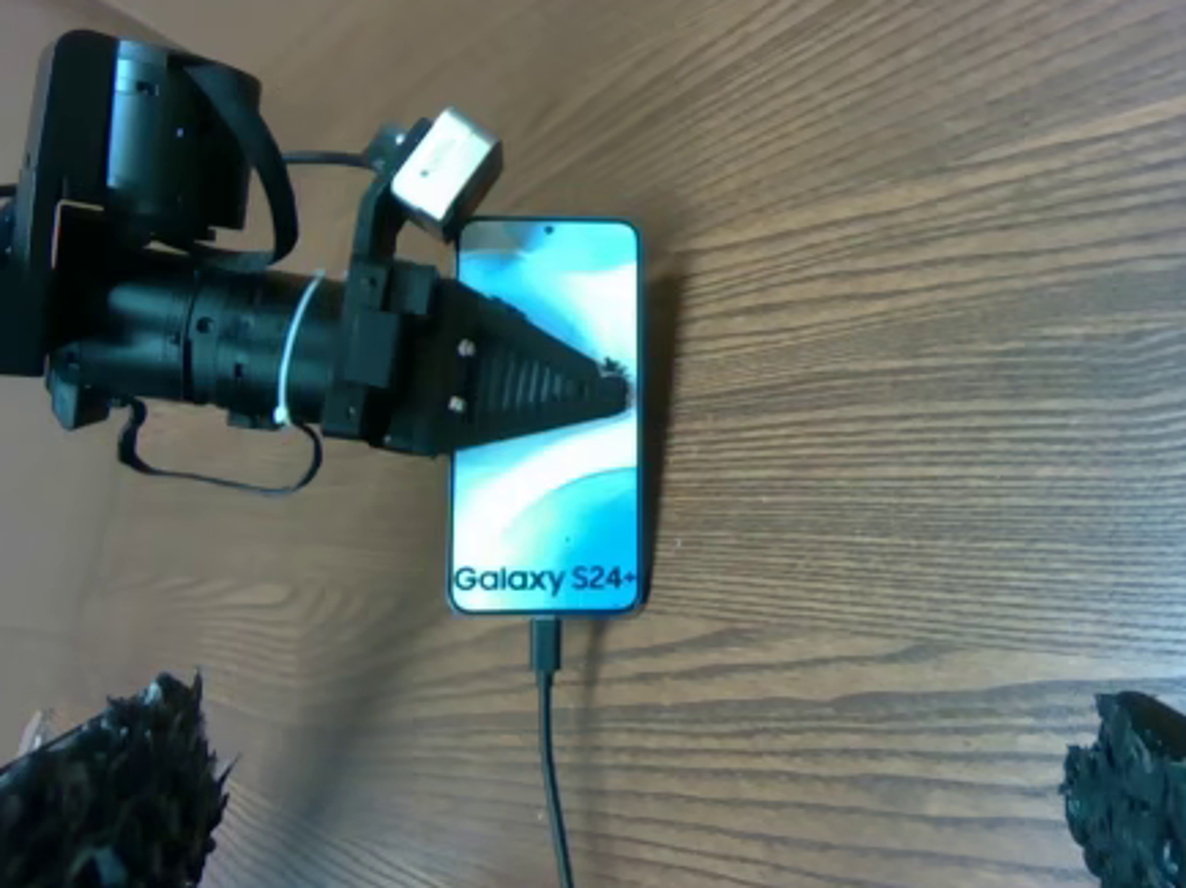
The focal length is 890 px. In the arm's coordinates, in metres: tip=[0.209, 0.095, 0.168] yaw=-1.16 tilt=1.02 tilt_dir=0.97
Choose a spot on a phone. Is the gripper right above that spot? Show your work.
Phone: at (545, 490)
Where the gripper would land: (1137, 747)
Gap right in the image ≈ -0.191 m
Gap up in the image ≈ 0.095 m
Image right, in the arm's axes = (cos(yaw), sin(yaw)) = (cos(-1.16), sin(-1.16)) = (0.399, -0.917)
Image up, in the arm's axes = (-sin(yaw), cos(yaw)) = (0.917, 0.399)
Move = gap right × image right + gap up × image up = -0.191 × (0.399, -0.917) + 0.095 × (0.917, 0.399) = (0.011, 0.213) m
New position = tip + move = (0.209, 0.095) + (0.011, 0.213) = (0.220, 0.308) m
Distance to move = √(0.011² + 0.213²) = 0.213 m
Lined up (within 0.02 m)? 0.213 ≥ 0.02, so no
